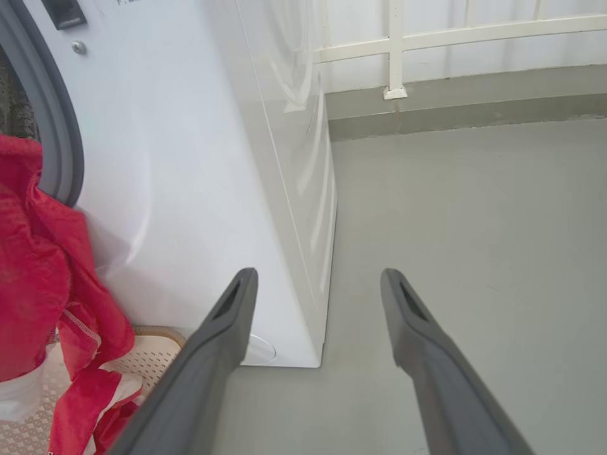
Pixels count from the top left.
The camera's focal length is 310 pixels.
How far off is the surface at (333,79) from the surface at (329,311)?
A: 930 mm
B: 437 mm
A: 930 mm
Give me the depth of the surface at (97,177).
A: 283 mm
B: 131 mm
A: 283 mm
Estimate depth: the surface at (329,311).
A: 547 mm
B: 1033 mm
A: 547 mm
